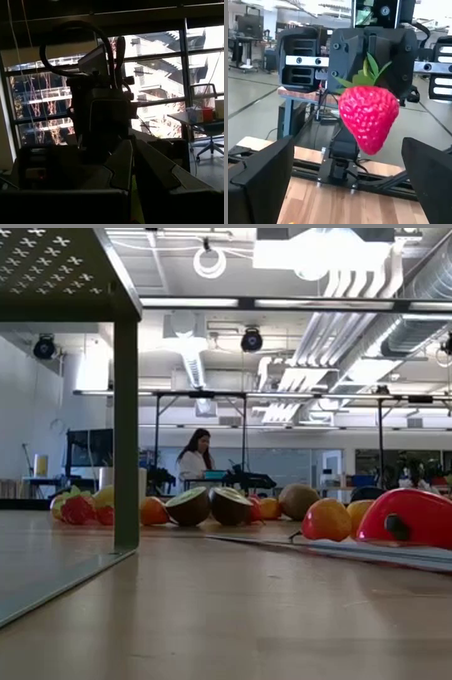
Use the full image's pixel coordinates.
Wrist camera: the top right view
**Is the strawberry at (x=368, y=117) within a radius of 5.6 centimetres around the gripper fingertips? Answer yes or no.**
yes

